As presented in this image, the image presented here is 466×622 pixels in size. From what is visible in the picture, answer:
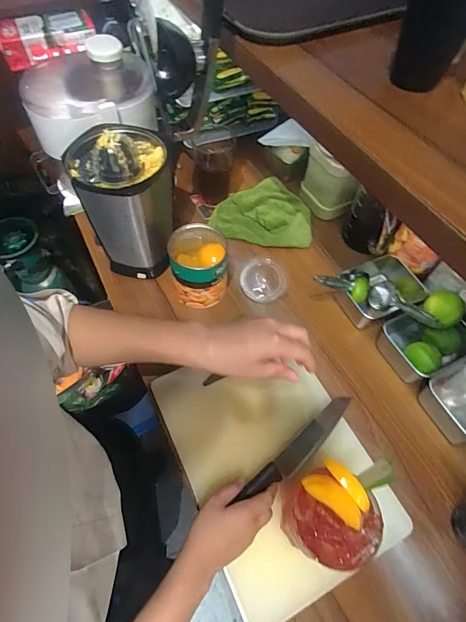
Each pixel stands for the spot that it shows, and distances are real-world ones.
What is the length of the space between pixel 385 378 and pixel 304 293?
206mm

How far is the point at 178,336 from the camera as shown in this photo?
37.2 centimetres

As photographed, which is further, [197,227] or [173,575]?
[197,227]

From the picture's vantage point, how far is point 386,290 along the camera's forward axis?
2.085 feet

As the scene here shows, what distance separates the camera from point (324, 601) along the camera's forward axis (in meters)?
0.471

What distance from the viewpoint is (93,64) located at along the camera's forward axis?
61.0 centimetres

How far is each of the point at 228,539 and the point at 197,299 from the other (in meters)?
0.365

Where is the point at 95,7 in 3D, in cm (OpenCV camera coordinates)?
(-29.5, -64.9, 74.6)

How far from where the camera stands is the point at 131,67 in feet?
2.080

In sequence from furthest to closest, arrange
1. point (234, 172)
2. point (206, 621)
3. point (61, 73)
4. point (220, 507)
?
point (206, 621)
point (234, 172)
point (61, 73)
point (220, 507)

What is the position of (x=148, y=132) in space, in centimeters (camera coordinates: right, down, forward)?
(-14.2, -29.9, 58.9)

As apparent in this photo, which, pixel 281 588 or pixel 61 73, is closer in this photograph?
pixel 281 588

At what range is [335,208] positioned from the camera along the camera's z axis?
766mm

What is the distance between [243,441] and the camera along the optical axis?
55.3cm

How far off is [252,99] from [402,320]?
59.7 centimetres

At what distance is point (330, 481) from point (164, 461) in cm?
101.6

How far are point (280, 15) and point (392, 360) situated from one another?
24.54 inches

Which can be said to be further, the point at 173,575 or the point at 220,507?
the point at 220,507

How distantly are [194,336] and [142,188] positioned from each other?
10.60 inches

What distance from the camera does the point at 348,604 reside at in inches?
18.44

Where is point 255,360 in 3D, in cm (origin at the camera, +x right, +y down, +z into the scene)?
(2.2, 4.9, 36.7)

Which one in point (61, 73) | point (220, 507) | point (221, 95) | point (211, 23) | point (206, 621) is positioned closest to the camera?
point (220, 507)

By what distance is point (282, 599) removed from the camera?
0.453 metres
